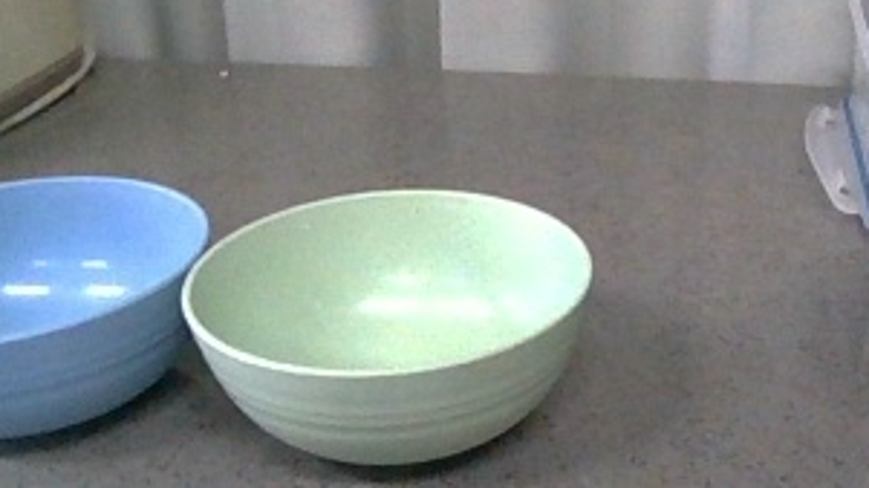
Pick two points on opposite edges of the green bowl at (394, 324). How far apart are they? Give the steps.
Physical span ≈ 12.3 cm
Opposite edges: (191, 327), (575, 327)
Span in the image = 575 − 191 = 384 px
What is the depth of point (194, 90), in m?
0.726
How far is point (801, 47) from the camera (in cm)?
73.2
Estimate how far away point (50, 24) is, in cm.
70.7
